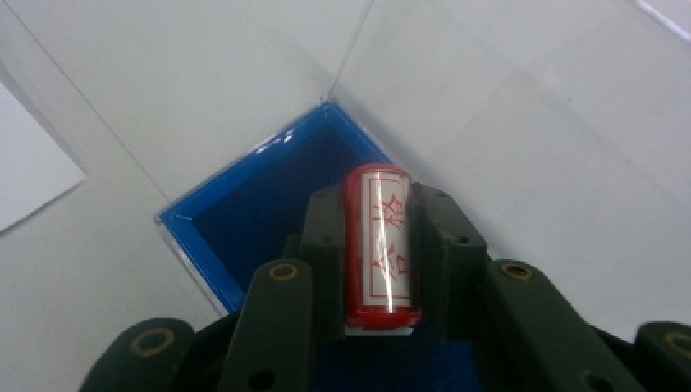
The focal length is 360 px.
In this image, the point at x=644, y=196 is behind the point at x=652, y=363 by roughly 4 in.
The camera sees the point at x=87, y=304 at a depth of 5 in.
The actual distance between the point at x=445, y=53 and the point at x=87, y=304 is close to 8 in.
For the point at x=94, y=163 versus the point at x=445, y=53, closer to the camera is the point at x=94, y=163.
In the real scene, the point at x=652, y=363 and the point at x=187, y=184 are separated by 6 in, point to point.
